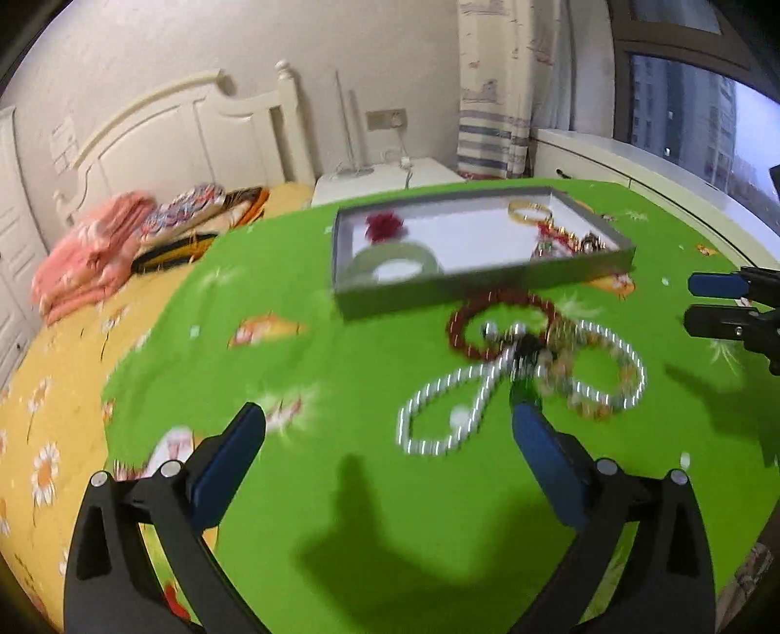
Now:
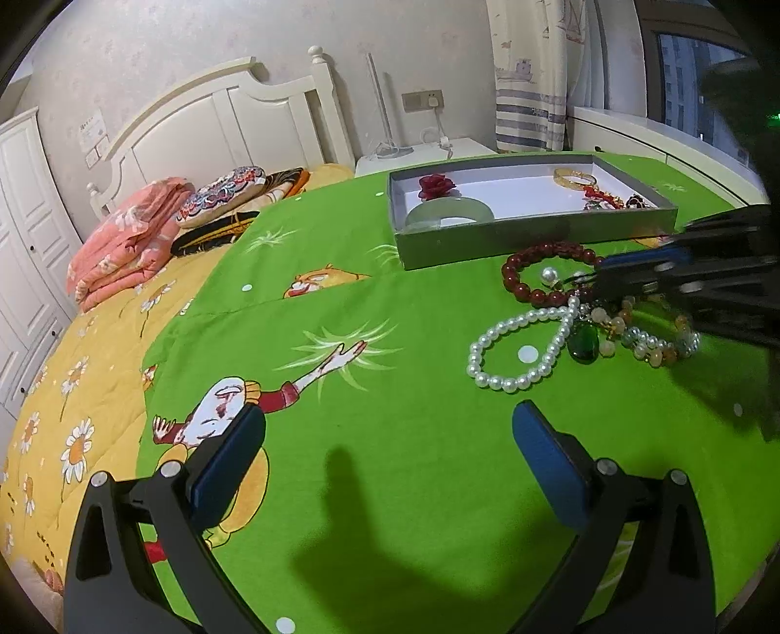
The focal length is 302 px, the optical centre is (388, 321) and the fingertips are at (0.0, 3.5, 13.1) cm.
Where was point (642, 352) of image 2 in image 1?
[575, 405]
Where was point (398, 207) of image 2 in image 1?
[342, 252]
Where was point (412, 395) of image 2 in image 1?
[343, 459]
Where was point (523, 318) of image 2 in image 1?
[461, 376]
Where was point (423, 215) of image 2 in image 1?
[366, 263]
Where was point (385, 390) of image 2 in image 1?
[319, 454]
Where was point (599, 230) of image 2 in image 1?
[548, 275]
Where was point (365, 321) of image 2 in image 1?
[303, 379]
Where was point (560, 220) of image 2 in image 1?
[506, 270]
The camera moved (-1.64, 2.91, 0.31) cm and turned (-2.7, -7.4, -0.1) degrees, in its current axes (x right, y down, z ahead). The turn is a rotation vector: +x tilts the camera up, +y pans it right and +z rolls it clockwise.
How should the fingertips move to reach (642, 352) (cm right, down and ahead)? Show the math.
Match in image 1: (575, 405)
Lens distortion: too large to triangulate
Depth ≈ 12.7 cm
Right of the camera ≈ 14.7 cm
Down from the camera ≈ 1.8 cm
From the fingertips = (right, down, depth) - fingertips = (14.7, 1.8, 12.7) - (0.0, 3.5, 13.1) = (14.7, -1.7, -0.4) cm
Would closing now pinch that exact spot? no
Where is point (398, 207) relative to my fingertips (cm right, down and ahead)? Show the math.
Match in image 1: (342, 252)
Lens distortion: too large to triangulate
Depth ≈ 28.5 cm
Right of the camera ≈ 0.9 cm
Down from the camera ≈ -11.3 cm
From the fingertips = (right, down, depth) - fingertips = (0.9, -11.3, 28.5) - (0.0, 3.5, 13.1) = (0.9, -14.8, 15.4) cm
Would closing now pinch that exact spot? no
